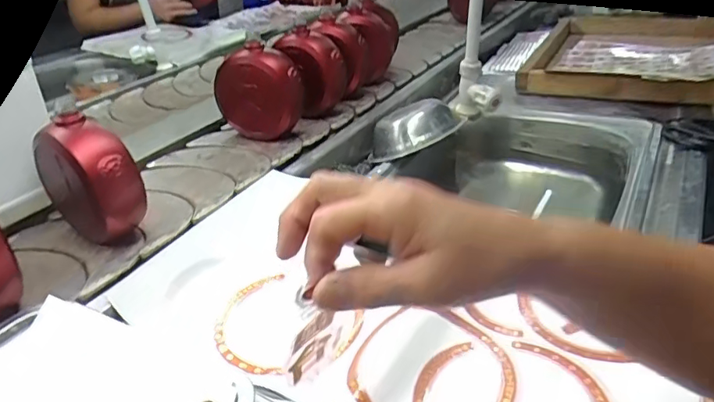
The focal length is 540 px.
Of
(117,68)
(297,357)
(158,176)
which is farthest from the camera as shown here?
(117,68)

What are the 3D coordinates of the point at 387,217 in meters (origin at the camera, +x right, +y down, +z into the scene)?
(0.015, 0.008, 0.264)

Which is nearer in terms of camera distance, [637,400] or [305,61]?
[637,400]

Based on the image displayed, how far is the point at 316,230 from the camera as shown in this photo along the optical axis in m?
0.27

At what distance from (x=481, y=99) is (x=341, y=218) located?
73.5cm

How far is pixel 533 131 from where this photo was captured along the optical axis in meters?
0.99

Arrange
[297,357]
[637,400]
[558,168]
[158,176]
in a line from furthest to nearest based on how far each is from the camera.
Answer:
[558,168] → [158,176] → [637,400] → [297,357]

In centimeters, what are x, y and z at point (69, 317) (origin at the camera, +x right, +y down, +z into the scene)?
(-24.1, 9.8, 45.5)

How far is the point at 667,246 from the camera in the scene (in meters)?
0.30

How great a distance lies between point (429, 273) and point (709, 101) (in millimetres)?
932

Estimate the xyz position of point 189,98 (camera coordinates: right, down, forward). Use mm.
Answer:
(-337, -205, 1094)

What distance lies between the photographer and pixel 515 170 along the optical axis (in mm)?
896

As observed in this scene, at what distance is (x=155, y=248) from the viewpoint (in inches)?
23.97

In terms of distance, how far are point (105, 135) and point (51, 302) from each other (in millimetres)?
195

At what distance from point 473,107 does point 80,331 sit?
74.4 cm

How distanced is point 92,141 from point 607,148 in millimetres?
784

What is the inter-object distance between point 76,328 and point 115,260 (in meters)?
0.16

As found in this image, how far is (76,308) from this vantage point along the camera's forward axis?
0.46 m

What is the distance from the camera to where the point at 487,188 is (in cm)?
90.9

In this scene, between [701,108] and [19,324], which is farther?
[701,108]

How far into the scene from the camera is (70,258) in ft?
1.99

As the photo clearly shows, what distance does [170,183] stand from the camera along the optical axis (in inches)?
29.80

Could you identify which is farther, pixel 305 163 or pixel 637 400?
pixel 305 163
